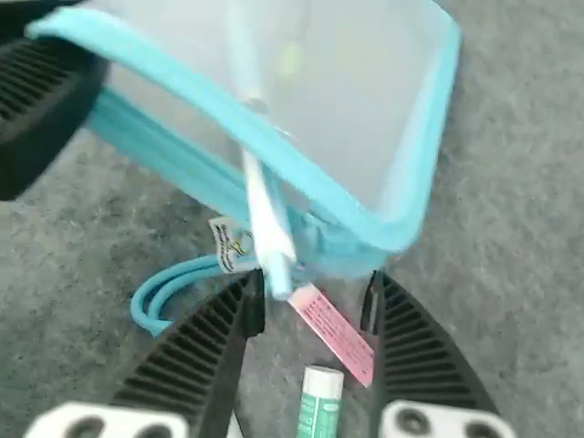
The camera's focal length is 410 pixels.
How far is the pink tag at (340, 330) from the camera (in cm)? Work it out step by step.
Actual span ≈ 1.7 cm
Endpoints: (325, 344), (349, 323)
Span in the image = √((349 − 325)² + (344 − 323)²) = 32 px
Depth = focal length × actual span ÷ span in the image = 410 × 1.7 ÷ 32 = 21.8 cm
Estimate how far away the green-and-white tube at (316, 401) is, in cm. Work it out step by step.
Actual span ≈ 2.0 cm
Endpoints: (301, 400), (341, 405)
Span in the image = √((341 − 301)² + (405 − 400)²) = 40 px
Depth = focal length × actual span ÷ span in the image = 410 × 2.0 ÷ 40 = 20.5 cm
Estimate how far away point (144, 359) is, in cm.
9.0
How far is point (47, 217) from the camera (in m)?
0.222
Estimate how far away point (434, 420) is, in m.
0.074
